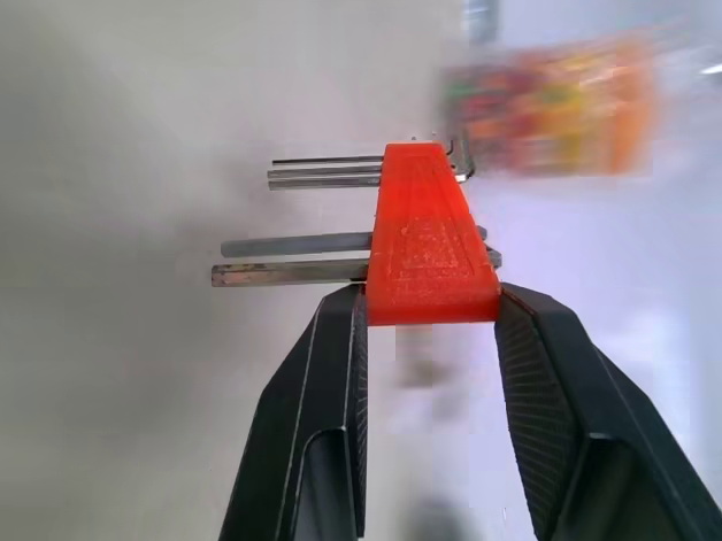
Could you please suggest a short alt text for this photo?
Black gripper holding a red hex key holder
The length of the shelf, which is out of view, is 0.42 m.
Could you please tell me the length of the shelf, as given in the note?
0.42 m
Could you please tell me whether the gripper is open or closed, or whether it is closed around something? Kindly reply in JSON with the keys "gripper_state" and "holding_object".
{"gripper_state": "partly open, closed around an object", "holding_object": true}
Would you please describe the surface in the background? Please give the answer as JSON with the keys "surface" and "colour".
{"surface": "plain, smooth surface", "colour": "whitish grey"}
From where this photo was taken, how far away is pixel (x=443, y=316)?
9.0 cm.
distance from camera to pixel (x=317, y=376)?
6.7 cm.
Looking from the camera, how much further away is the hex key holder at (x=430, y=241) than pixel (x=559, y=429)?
3.5 cm.
